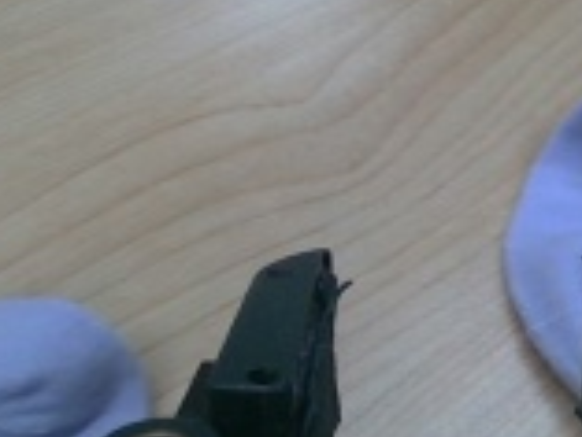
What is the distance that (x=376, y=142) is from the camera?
189 mm

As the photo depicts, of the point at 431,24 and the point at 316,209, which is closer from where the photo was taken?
the point at 316,209

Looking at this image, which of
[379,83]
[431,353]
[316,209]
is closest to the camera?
[431,353]

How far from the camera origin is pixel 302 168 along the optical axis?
186 millimetres

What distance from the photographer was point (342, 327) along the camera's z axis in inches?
6.31

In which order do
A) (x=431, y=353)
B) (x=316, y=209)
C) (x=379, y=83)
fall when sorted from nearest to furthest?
(x=431, y=353) < (x=316, y=209) < (x=379, y=83)

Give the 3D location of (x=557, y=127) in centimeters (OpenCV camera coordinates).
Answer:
(6.1, -2.1, 18.1)

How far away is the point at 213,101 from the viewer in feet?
0.661

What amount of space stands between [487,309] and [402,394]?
26 millimetres

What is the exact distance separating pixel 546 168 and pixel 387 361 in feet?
0.193

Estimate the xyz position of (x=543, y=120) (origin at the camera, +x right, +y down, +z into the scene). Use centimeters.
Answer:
(6.1, -2.4, 19.0)

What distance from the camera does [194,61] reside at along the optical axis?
0.689 feet

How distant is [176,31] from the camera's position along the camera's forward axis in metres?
0.218

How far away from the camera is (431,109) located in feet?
0.637

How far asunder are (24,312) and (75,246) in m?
0.030

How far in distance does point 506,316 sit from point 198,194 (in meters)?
0.073

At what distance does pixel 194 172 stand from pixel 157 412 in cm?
5.9

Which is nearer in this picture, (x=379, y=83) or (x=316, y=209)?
(x=316, y=209)

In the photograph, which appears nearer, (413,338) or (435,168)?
(413,338)

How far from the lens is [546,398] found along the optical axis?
5.80 inches

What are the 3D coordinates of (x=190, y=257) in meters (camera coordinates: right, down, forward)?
(-0.021, 0.008, 0.174)

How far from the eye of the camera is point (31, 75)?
21.1 cm
